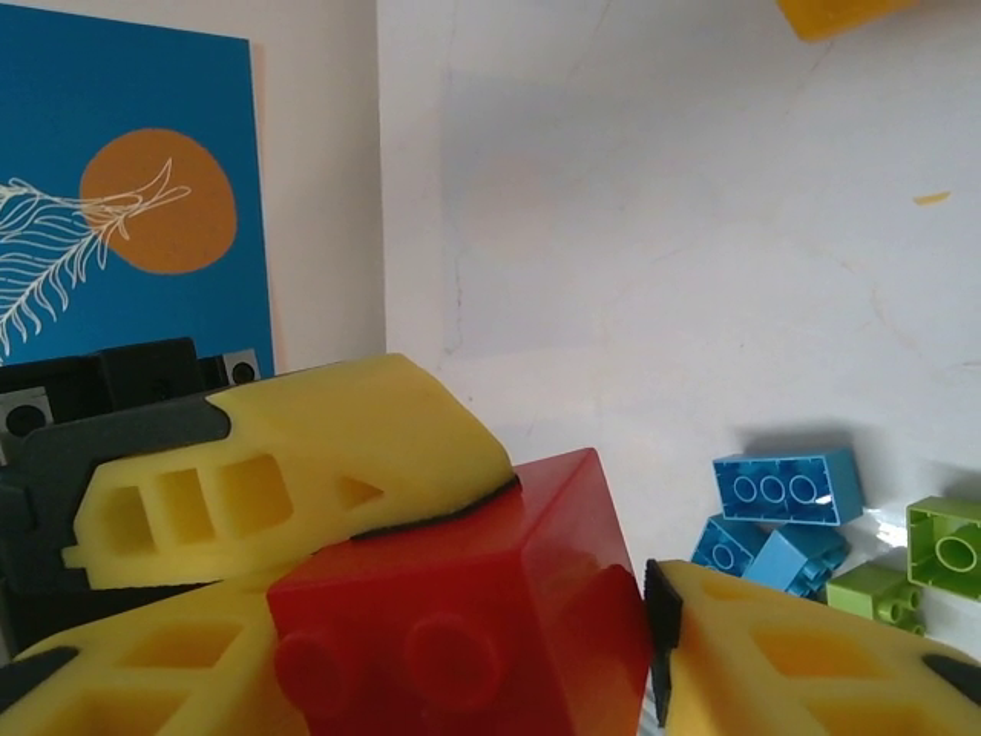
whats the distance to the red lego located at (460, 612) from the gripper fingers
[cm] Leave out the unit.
3.2

